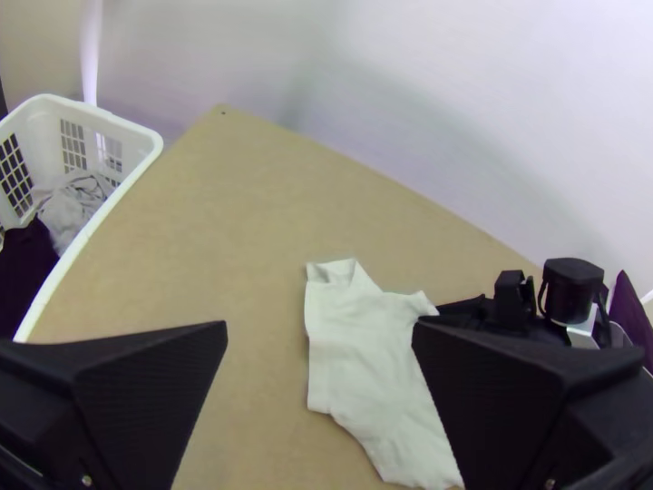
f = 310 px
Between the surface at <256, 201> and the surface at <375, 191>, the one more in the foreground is the surface at <256, 201>.
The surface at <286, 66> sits 52.6 cm from the camera.
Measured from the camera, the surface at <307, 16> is 44.2 cm away.
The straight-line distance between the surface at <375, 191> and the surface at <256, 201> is 22.1 cm.
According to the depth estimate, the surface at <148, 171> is 39.2 cm from the camera.
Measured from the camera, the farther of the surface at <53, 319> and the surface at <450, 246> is the surface at <450, 246>.
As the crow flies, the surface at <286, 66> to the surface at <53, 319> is 55.6 cm.
